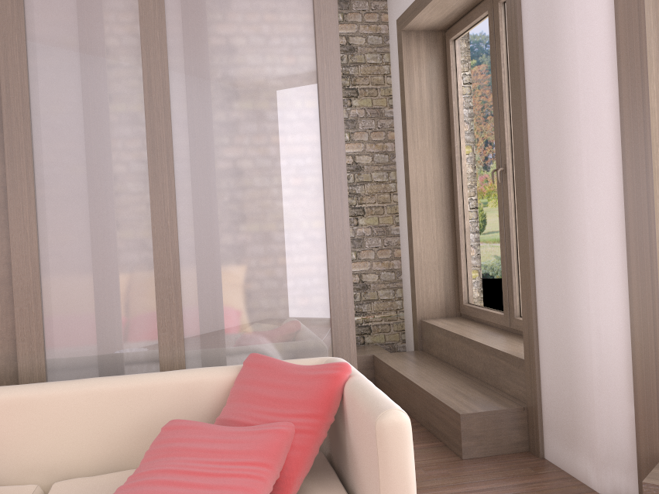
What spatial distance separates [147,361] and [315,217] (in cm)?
89

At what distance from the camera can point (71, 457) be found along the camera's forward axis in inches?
95.6

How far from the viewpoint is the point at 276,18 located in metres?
2.79

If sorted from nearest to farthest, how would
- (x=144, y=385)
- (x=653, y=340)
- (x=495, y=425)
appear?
(x=144, y=385) → (x=653, y=340) → (x=495, y=425)

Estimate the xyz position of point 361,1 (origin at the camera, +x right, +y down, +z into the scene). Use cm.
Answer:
(27, -206, 575)

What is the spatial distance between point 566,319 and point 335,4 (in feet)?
5.88

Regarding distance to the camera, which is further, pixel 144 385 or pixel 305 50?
pixel 305 50

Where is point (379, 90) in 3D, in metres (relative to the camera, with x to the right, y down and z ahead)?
(0.43, -1.33, 5.79)

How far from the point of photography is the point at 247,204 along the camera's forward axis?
2786mm

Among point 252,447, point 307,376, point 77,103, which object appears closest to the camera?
point 252,447

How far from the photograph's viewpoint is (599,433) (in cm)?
307

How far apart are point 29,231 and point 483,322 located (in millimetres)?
3386

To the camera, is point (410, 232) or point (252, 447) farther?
point (410, 232)

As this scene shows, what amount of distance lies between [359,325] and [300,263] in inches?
120

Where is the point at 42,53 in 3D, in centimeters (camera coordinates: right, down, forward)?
(-112, -76, 267)

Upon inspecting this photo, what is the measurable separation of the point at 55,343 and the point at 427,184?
3406 mm

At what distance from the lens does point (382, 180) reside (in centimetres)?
581

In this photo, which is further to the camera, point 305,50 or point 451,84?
point 451,84

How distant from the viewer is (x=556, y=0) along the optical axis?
10.4 ft

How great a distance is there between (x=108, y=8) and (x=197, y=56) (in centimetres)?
40

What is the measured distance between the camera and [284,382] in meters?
2.34

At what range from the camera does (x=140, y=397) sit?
8.10ft

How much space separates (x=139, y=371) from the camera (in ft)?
9.07
